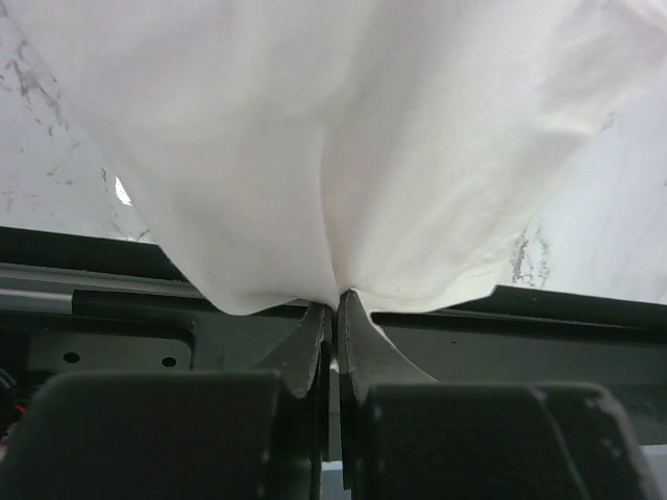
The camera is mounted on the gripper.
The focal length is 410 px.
Checking point column 584, row 213 against point column 357, row 342, the one with less depth is point column 357, row 342.
Judging by eye, point column 552, row 204 is 20.8 centimeters from the camera.
Point column 326, row 129 and point column 584, row 213 are 15.1 centimeters apart.
The estimated depth of point column 449, row 361 from the camera is 24.8 centimeters.
Of point column 444, row 431 and point column 326, row 129, the shallower in depth is point column 444, row 431.
The distance from the camera to point column 529, row 102 is 16.7 centimeters.
Between point column 449, row 361 and point column 529, row 102, the distance is 15.3 centimeters.
